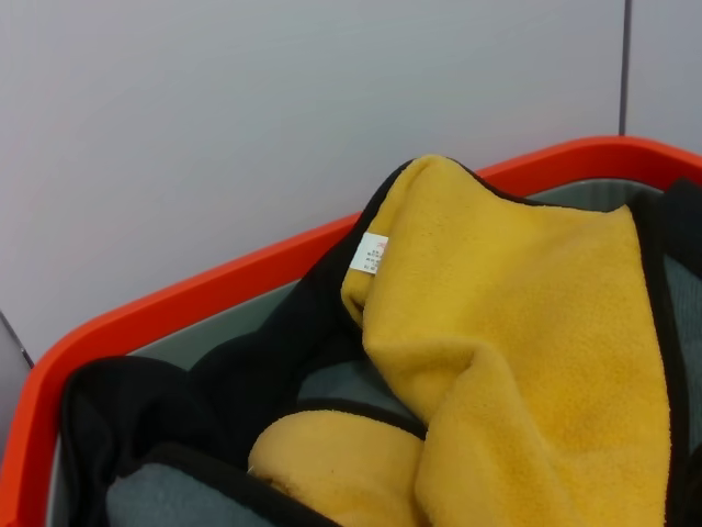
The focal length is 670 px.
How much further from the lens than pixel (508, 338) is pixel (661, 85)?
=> Around 0.160 metres, I think.
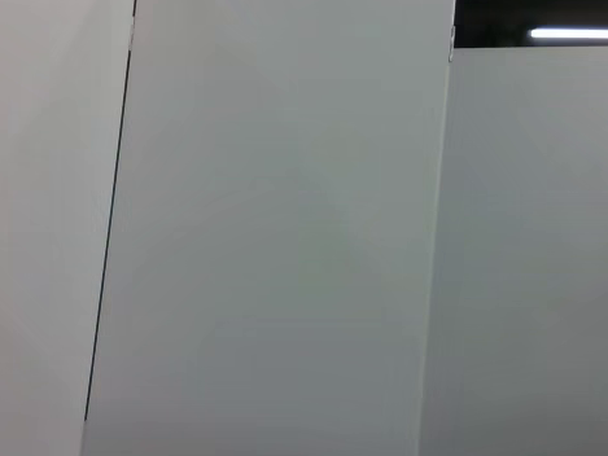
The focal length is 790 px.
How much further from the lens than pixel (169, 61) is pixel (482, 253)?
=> Around 0.531 metres, I think.
